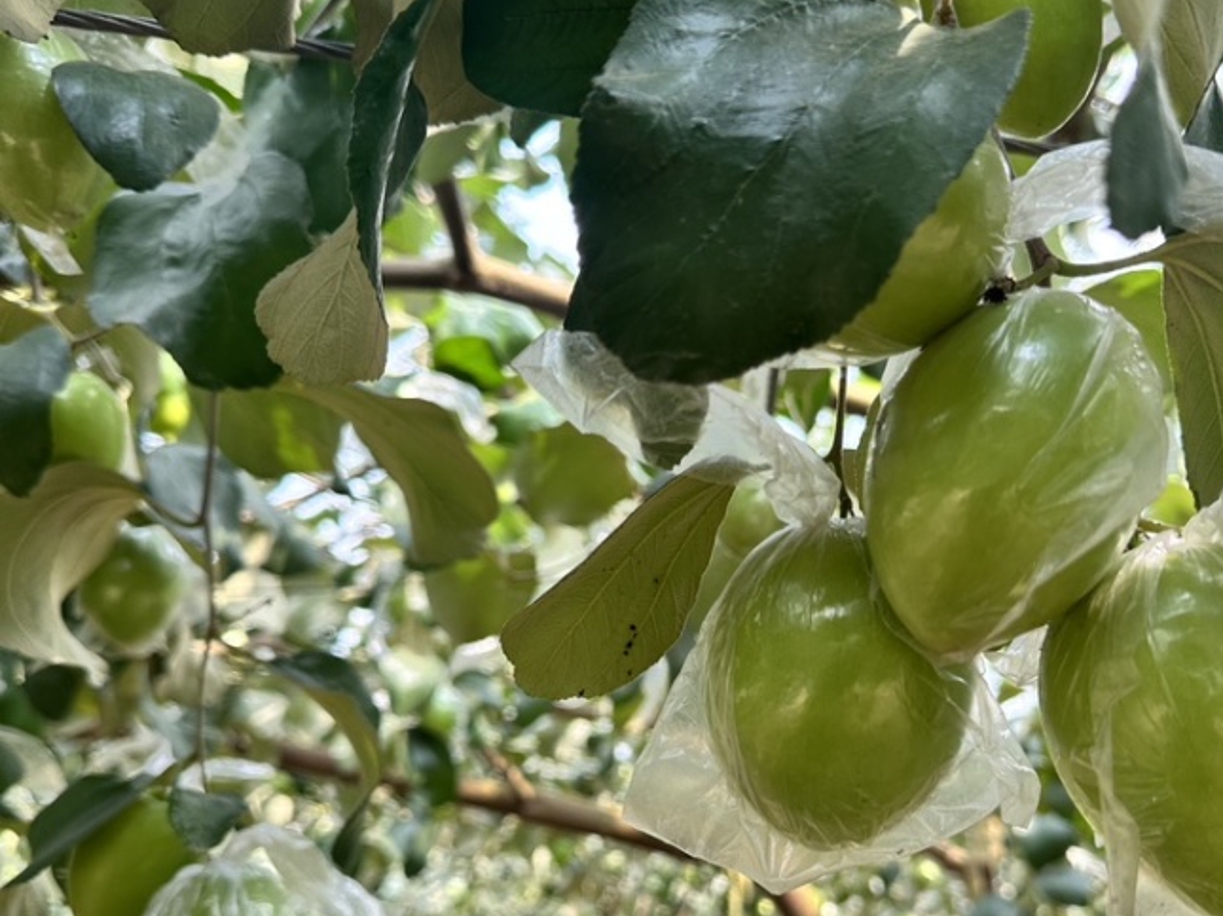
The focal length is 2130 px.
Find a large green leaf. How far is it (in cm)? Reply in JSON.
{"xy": [763, 150], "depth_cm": 35.0}
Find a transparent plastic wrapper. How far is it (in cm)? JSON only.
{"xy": [820, 727], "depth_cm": 45.4}
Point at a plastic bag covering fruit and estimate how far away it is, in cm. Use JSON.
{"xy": [1195, 725], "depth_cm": 41.4}
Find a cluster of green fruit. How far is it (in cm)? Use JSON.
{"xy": [1013, 562], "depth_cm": 41.1}
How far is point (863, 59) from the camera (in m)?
0.361
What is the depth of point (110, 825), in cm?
88.2
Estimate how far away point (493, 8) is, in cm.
45.7
